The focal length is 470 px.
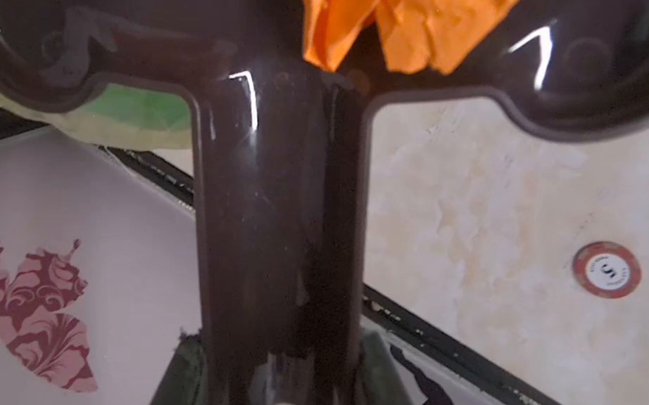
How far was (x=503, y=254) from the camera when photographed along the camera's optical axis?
404mm

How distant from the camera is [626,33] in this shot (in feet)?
0.243

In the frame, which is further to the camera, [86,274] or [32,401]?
[86,274]

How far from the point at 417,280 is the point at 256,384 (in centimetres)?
36.1

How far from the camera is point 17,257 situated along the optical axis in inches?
15.00

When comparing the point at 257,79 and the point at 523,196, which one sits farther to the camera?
the point at 523,196

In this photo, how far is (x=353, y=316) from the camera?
0.086 metres

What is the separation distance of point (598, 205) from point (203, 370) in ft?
1.189

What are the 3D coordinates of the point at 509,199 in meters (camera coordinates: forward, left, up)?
(0.387, -0.139, 0.006)

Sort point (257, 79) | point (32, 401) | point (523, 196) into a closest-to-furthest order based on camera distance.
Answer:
point (257, 79) < point (32, 401) < point (523, 196)

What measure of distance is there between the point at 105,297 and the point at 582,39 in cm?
40.7

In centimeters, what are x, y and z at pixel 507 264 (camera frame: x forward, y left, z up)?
(40.6, -14.0, -4.0)

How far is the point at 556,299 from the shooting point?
405 mm

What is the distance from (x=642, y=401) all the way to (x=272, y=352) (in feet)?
1.375

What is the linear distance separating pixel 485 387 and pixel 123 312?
0.316 meters

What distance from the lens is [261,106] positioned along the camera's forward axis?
0.079m

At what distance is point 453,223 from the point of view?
40.6cm

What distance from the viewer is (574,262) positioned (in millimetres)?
390

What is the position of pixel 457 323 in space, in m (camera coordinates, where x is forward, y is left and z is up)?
(0.437, -0.107, -0.089)

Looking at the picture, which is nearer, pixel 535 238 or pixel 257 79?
pixel 257 79

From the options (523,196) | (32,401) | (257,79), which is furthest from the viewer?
(523,196)

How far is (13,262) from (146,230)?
124 mm

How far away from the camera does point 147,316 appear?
16.06 inches
